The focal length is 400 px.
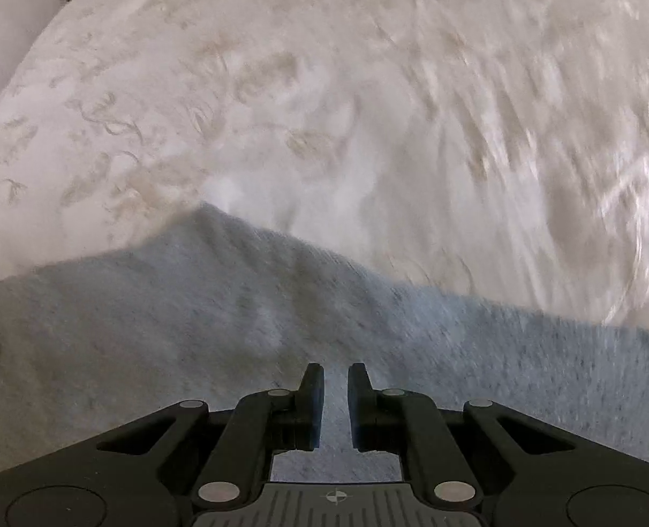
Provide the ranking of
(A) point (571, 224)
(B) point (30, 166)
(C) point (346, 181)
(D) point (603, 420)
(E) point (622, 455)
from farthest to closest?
(B) point (30, 166) → (C) point (346, 181) → (A) point (571, 224) → (D) point (603, 420) → (E) point (622, 455)

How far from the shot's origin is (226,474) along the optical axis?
6.3 cm

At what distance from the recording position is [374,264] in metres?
0.211

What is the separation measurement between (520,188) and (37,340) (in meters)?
0.326

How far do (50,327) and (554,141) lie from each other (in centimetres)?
35.3

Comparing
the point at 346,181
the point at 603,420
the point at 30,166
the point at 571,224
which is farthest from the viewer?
the point at 30,166

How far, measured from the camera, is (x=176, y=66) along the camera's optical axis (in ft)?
1.107

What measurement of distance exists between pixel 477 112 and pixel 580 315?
0.145 metres

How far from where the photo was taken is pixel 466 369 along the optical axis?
17.3cm

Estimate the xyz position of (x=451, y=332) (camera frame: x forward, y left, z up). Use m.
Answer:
(0.183, -0.061, -0.033)

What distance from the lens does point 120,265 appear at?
23.6 cm

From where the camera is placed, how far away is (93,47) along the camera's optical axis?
43.9cm

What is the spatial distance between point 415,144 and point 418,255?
76 mm

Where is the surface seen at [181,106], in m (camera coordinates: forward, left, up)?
(0.302, 0.120, 0.132)

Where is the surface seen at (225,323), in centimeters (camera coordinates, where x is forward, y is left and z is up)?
(20.5, 5.3, -3.1)

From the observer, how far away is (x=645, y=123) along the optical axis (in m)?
0.203

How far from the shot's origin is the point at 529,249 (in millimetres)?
193

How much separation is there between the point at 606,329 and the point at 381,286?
121 mm

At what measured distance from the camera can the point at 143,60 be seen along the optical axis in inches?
14.35

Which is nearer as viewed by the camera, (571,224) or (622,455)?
(622,455)

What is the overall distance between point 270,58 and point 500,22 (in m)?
0.198

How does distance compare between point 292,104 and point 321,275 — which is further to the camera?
point 292,104
